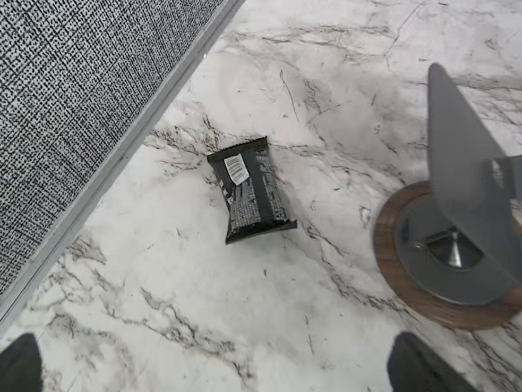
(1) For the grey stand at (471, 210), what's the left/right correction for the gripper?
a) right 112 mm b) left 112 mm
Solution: a)
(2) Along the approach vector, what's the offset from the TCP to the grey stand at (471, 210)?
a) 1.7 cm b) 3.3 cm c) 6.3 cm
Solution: c)
